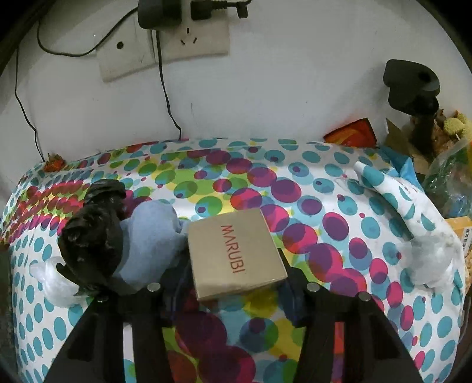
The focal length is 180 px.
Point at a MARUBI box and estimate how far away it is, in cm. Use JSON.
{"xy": [236, 256], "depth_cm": 8.4}
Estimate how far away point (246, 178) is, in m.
0.182
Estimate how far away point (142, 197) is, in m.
0.173
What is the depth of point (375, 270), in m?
0.108
